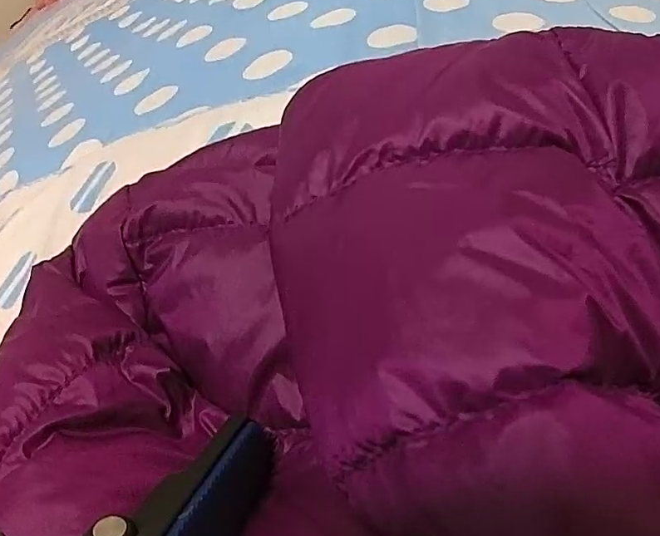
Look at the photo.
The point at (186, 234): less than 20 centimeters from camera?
Yep.

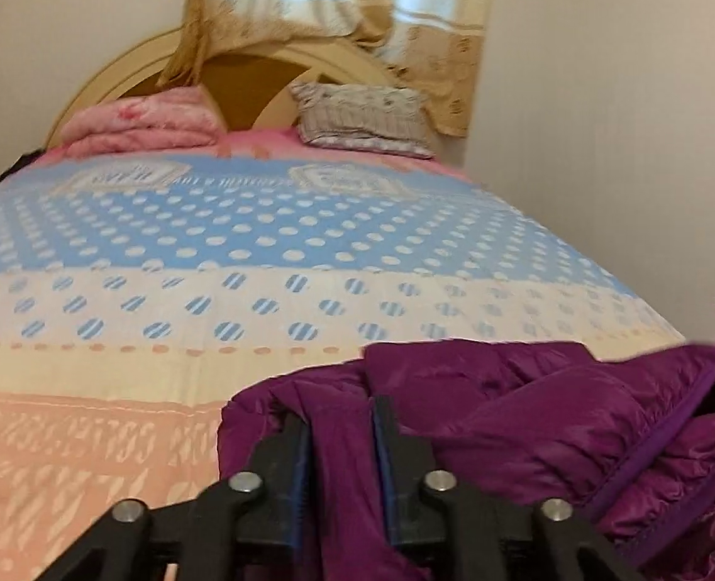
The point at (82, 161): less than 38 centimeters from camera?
Nope.

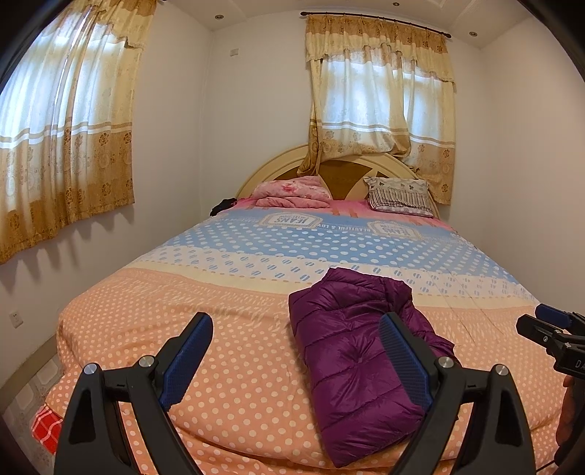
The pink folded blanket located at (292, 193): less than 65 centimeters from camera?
Nope.

